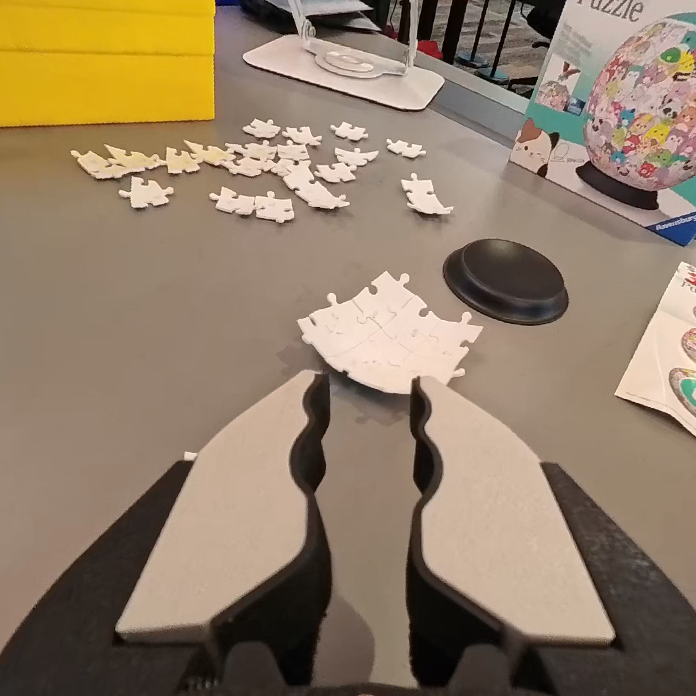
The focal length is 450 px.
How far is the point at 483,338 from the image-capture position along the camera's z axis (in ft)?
0.916

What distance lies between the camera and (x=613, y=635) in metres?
0.054

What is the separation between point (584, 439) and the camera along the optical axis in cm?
22.7

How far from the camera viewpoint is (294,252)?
0.323m

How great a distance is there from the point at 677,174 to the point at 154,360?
43.6cm

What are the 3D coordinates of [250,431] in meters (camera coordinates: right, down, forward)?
(-0.021, 0.020, 0.100)

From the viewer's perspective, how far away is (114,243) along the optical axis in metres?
0.303

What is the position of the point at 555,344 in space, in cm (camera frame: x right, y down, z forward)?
(13.5, 0.0, 28.4)

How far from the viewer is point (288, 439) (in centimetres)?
9.7

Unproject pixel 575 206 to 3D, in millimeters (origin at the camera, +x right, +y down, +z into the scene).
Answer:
(217, -127, 437)

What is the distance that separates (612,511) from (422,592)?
0.180 m

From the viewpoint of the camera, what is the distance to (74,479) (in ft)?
0.599

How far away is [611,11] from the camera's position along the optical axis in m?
0.389

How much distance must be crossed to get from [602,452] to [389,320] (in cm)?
13.5

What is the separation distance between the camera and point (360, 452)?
0.679 ft
